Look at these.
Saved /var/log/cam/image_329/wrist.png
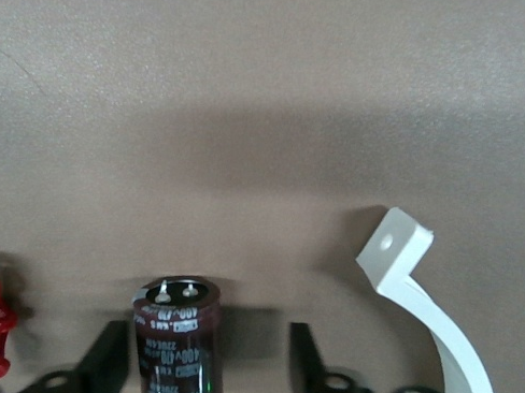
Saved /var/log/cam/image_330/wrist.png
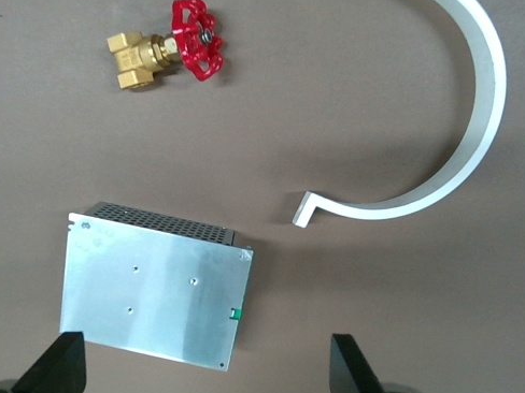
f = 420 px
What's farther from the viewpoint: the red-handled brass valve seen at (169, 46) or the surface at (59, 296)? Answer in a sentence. The more distant is the surface at (59, 296).
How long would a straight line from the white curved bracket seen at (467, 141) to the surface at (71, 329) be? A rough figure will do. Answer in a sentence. It comes to 31 centimetres.
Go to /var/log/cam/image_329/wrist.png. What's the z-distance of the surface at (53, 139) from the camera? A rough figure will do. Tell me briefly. Around 14 centimetres.
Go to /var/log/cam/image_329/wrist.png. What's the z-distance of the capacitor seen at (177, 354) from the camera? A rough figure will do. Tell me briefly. Roughly 13 centimetres from the viewpoint.
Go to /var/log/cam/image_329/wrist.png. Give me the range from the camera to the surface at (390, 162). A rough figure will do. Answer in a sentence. It's roughly 16 centimetres from the lens.
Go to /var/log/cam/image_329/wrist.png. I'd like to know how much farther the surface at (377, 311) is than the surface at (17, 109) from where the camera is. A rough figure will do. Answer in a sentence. The gap is 3 centimetres.
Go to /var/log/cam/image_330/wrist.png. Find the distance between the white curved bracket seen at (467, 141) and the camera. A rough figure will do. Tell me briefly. Approximately 29 centimetres.
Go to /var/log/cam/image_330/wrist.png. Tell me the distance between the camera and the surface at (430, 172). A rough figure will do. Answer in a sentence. The depth is 31 centimetres.
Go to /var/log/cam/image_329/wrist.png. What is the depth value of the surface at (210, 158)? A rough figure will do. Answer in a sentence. The depth is 15 centimetres.
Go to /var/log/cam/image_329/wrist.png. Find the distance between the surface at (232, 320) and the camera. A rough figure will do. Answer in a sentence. I'd estimate 16 centimetres.
